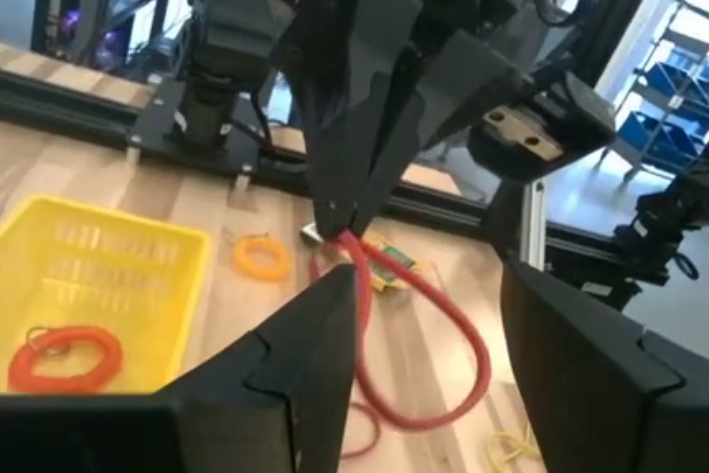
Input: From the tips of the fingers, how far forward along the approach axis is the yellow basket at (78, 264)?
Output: 8.5 inches
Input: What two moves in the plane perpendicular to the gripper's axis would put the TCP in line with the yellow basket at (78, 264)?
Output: 8.5 inches left and 4.3 inches down
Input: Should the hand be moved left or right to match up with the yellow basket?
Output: Left
